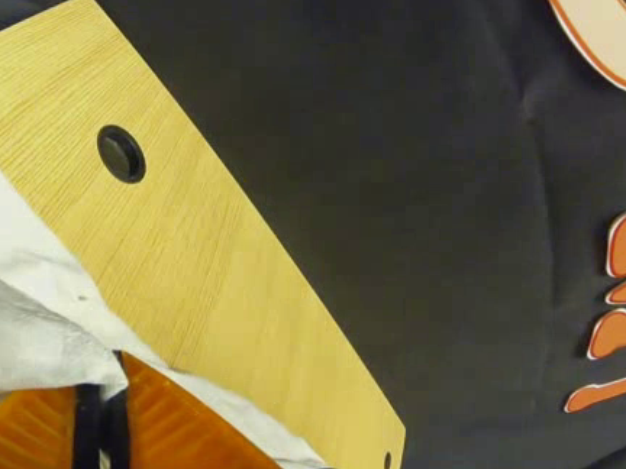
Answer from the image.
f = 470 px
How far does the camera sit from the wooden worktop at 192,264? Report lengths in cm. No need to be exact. Roughly 42 cm from the viewpoint.
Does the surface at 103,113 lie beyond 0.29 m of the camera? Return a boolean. True
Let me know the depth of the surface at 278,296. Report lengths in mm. About 574 mm.
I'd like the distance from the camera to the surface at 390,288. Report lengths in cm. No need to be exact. It's 64 cm away.
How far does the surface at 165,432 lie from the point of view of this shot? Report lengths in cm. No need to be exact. The depth is 10 cm.
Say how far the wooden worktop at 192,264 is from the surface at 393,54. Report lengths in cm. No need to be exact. About 29 cm, straight-line.
